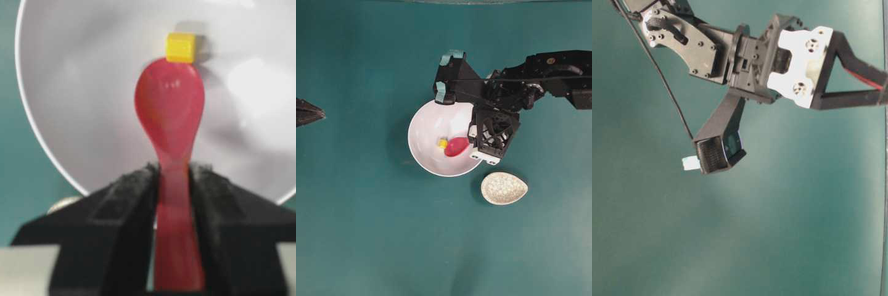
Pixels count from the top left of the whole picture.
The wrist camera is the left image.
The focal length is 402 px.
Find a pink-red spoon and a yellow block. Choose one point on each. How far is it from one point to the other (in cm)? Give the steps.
Pink-red spoon: at (169, 111), depth ≈ 17.8 cm
Yellow block: at (180, 47), depth ≈ 19.6 cm
Offset across the image ≈ 3.3 cm
Depth offset = 19.6 - 17.8 = 1.8 cm
Total distance = sqrt(offset across the image^2 + depth offset^2) = sqrt(3.3^2 + 1.8^2) = 3.8 cm
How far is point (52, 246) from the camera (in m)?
0.076
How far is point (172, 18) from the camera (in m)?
0.204
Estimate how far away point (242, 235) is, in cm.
8.1
